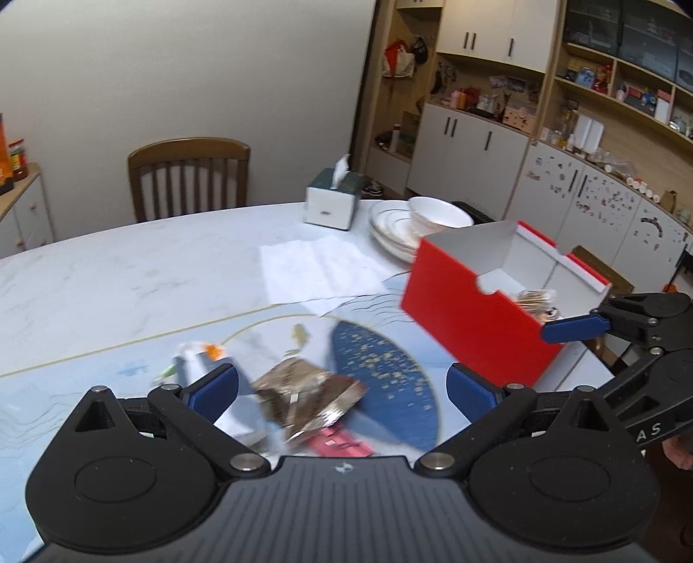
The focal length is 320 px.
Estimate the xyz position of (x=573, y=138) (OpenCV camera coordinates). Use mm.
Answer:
(1544, -1005, 1589)

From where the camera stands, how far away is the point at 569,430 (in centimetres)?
6.0

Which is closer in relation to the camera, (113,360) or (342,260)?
(113,360)

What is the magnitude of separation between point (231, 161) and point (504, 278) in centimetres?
98.0

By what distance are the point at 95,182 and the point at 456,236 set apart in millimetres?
1175

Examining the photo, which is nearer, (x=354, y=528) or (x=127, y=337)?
(x=354, y=528)

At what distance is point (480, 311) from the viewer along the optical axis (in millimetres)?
330

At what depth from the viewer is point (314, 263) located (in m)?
0.486

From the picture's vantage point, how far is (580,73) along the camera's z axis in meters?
1.307

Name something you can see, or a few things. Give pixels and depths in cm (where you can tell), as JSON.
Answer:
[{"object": "brown foil packet", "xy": [303, 396], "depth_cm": 24.8}, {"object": "wooden chair", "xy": [191, 178], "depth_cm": 107.0}, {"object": "white paper napkin", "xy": [316, 269], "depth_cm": 47.6}, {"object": "red packet", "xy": [342, 442], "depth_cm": 24.3}, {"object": "bowl", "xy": [433, 217]}, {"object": "tissue box", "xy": [334, 204], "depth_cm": 57.0}]

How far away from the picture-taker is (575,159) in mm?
1455

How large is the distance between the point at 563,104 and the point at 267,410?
248.9 cm

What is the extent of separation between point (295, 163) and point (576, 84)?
5.940 ft

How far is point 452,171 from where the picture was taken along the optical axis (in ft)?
7.501

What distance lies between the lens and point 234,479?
0.055 m

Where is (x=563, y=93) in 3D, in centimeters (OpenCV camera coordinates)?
(150.5, -133.1, 152.2)

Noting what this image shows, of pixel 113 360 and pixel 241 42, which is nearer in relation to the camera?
pixel 113 360

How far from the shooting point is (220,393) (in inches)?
4.64
